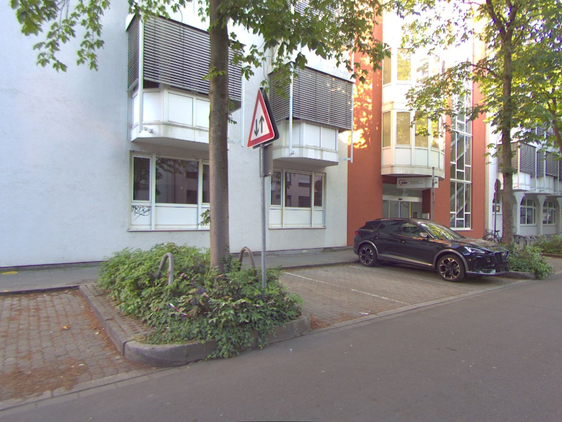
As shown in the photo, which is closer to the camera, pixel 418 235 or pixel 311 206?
pixel 418 235

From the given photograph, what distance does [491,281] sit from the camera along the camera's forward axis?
28.2 ft

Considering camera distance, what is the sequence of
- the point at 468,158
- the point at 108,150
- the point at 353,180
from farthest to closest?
the point at 468,158 > the point at 353,180 > the point at 108,150

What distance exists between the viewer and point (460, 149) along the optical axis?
2167cm

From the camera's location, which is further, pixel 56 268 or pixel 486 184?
pixel 486 184

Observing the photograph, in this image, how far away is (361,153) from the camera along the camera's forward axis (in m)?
15.7

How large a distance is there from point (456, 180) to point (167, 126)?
21.5 meters

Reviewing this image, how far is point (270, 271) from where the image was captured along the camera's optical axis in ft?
29.8

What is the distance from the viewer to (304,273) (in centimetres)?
904

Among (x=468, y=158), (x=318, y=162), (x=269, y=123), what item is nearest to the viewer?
(x=269, y=123)

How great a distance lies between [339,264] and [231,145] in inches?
199

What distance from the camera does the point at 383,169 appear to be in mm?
16239

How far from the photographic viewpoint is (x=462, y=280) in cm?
857

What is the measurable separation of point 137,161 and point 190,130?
515cm

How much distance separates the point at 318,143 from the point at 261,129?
25.4ft

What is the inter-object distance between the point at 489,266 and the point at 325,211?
650 cm

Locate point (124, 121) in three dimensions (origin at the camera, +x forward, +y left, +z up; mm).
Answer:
(9391, 4256, 2323)

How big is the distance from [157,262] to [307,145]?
8.00m

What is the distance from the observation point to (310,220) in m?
13.6

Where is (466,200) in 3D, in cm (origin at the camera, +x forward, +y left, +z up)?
(2197, -1177, 64)

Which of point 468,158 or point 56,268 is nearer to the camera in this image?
point 56,268

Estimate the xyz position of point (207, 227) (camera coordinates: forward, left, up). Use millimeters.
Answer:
(4698, 1004, -209)

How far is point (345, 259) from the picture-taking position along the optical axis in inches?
444
